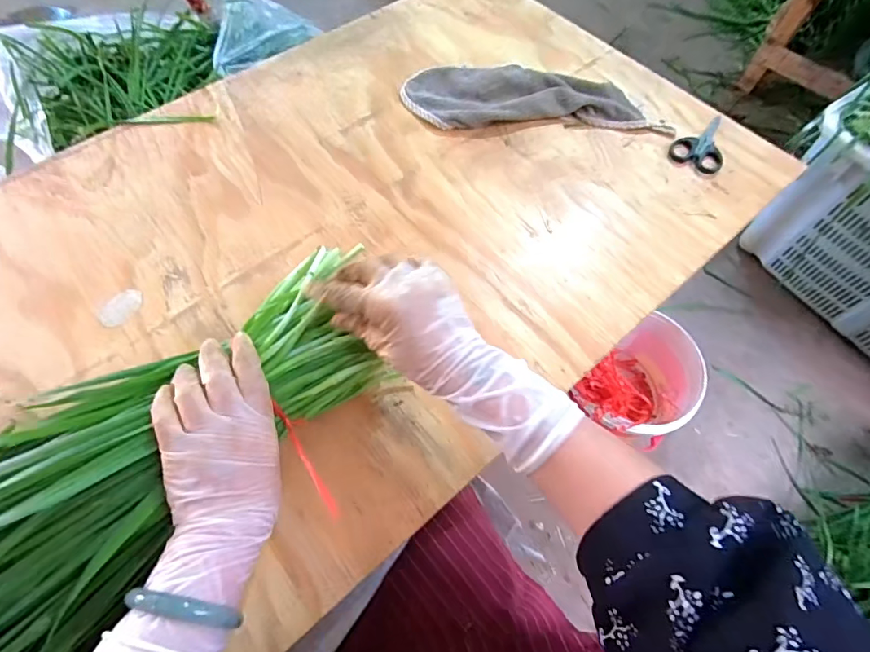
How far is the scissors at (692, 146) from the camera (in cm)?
58.6
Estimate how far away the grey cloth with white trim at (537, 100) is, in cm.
60.0
